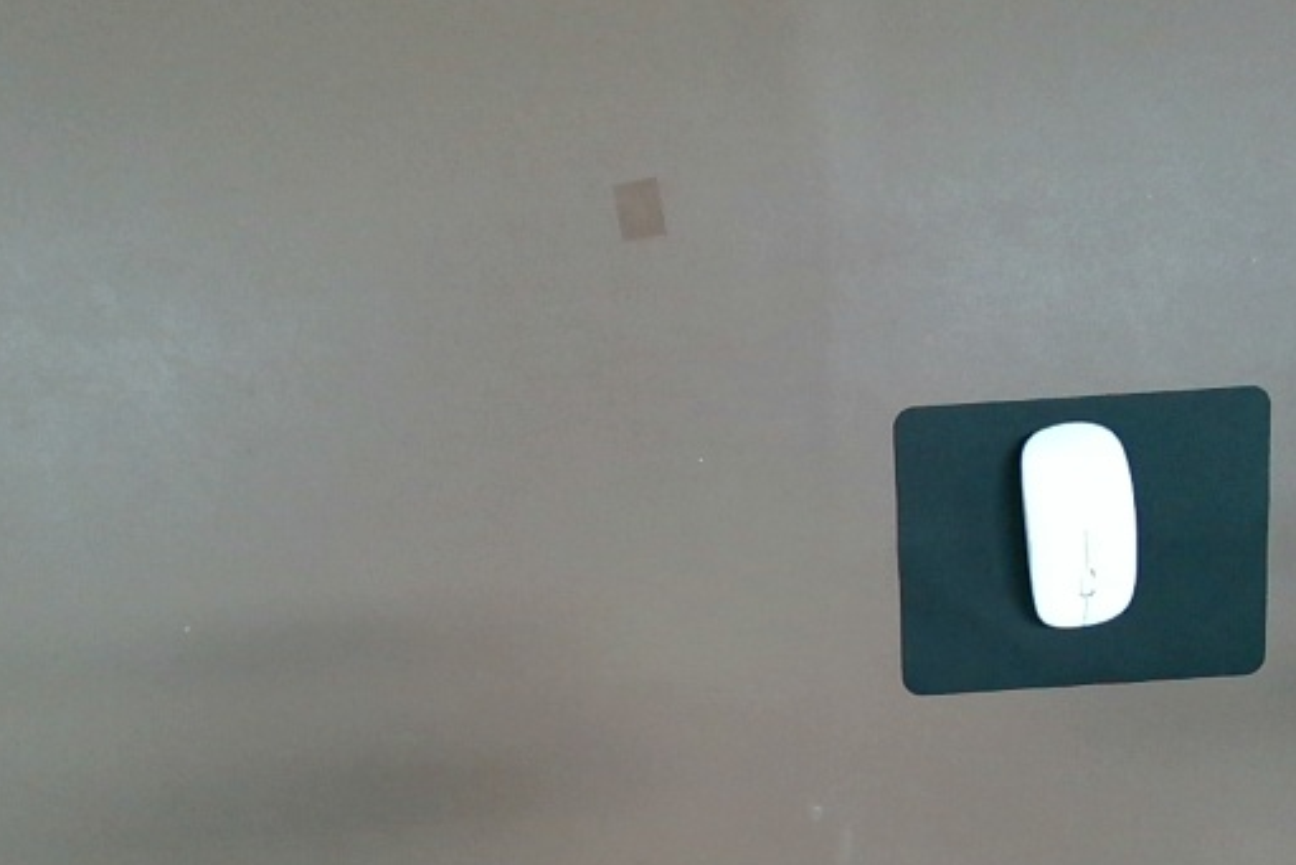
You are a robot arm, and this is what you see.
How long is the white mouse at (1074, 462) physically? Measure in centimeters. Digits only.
11.2
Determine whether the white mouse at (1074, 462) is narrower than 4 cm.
No
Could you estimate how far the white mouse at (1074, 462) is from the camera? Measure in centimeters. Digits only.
52.9
